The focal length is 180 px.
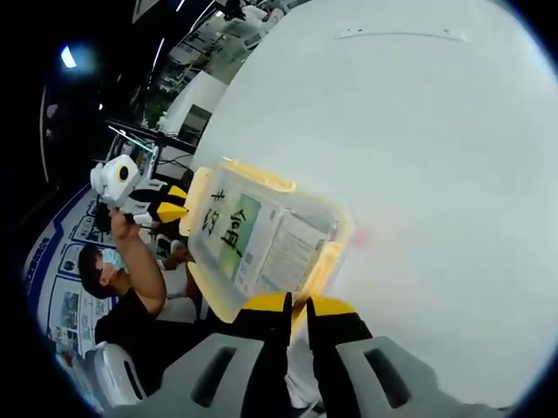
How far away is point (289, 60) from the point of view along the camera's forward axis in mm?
383

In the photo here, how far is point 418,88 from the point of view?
0.186 m

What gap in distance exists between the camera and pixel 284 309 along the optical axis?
0.086m

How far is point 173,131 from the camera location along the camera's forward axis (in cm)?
146.4

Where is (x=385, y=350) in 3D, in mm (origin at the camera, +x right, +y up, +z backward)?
(33, -51, -48)

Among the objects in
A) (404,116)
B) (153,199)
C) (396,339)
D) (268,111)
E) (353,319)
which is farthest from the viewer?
(268,111)

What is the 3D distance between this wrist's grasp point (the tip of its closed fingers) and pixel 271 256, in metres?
0.052

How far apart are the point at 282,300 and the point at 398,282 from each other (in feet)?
0.498

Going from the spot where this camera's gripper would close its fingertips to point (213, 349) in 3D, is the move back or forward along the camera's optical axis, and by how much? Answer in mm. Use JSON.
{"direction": "back", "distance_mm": 79}

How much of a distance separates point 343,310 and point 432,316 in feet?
0.516

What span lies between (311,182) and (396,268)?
0.167m

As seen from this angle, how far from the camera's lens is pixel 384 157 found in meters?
0.212

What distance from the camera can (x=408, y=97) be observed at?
0.196 meters

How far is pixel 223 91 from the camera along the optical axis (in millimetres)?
1635

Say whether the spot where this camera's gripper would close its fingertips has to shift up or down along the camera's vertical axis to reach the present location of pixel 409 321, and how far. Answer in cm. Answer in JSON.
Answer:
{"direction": "down", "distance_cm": 7.0}

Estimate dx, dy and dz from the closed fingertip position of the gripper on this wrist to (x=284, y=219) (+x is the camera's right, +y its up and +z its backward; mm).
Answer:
(-22, 50, -36)

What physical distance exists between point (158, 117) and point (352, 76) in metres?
2.979

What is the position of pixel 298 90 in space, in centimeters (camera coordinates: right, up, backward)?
(0.3, 26.1, -33.1)

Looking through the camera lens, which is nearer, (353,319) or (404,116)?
(353,319)

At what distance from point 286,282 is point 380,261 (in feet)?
0.376

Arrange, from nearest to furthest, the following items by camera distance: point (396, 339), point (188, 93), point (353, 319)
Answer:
1. point (353, 319)
2. point (396, 339)
3. point (188, 93)

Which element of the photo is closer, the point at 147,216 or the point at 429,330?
the point at 429,330

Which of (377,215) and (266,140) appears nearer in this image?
(377,215)

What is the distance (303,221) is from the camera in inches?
6.05

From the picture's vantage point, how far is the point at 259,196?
0.619 feet

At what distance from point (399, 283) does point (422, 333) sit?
0.073 metres

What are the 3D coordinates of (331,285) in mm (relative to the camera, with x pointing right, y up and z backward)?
(45, -94, -223)
